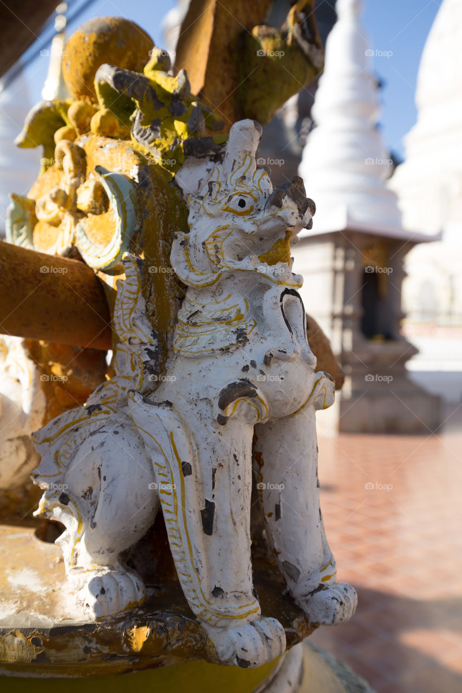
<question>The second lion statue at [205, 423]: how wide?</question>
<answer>Approximately 8.7 inches.</answer>
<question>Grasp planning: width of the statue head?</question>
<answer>Approximately 3.7 inches.</answer>
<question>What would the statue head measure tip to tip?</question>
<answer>Approximately 5.3 inches.</answer>
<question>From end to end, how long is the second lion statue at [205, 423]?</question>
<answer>Approximately 17.1 inches.</answer>
